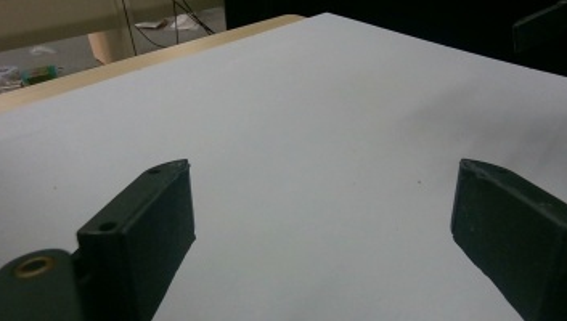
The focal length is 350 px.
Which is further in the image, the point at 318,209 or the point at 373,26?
the point at 373,26

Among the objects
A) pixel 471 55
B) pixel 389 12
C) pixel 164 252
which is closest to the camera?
pixel 164 252

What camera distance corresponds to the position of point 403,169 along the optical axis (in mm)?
311

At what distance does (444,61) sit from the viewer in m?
0.51

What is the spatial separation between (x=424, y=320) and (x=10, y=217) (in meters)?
0.29

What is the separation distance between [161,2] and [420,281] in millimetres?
1775

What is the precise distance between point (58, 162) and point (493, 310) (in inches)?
13.85

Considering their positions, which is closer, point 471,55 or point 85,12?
point 471,55

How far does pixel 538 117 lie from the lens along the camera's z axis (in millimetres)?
388

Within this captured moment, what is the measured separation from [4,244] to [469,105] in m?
0.46

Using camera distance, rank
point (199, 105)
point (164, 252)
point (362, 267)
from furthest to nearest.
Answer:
point (199, 105) → point (362, 267) → point (164, 252)

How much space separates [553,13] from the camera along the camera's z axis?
263 millimetres

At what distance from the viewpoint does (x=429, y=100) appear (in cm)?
41.5

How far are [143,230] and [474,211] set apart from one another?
80 millimetres

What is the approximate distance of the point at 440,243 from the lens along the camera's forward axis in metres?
0.25

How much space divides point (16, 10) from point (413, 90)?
5.182 ft

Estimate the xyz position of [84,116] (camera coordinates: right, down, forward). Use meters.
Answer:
(-0.210, -0.047, 0.372)

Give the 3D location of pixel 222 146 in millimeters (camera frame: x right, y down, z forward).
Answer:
(-57, -13, 332)

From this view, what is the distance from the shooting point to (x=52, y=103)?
391mm

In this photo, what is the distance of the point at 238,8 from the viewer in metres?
1.53

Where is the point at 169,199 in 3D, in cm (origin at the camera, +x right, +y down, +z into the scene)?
(-2.7, 0.9, 8.4)

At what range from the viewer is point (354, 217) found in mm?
265

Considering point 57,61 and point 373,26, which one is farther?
point 57,61
